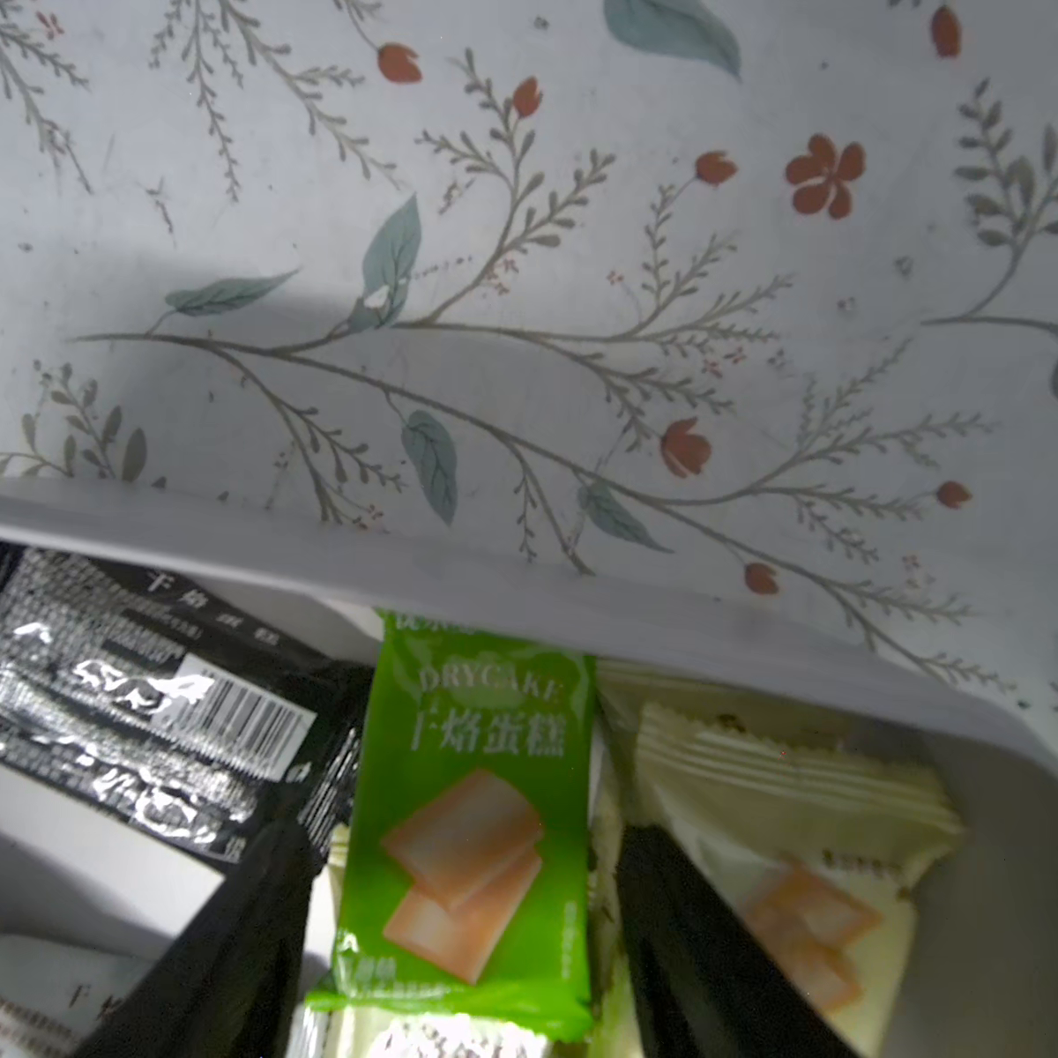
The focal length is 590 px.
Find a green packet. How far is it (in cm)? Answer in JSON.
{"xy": [468, 733], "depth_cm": 10.7}
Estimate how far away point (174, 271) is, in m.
0.13
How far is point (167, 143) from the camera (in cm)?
12.8
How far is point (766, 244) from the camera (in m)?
0.13
